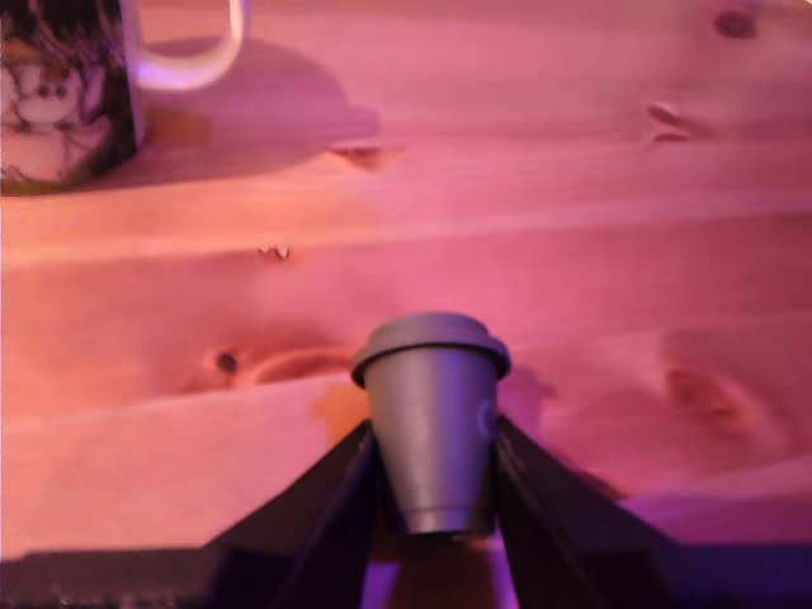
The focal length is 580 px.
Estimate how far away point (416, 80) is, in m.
0.238
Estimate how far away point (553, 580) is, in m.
0.086
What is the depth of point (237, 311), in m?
0.154
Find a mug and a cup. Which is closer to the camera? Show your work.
Mug: at (78, 66), depth ~ 14.4 cm
Cup: at (429, 368), depth ~ 11.1 cm
Comparison: 11.1 < 14.4
Answer: cup
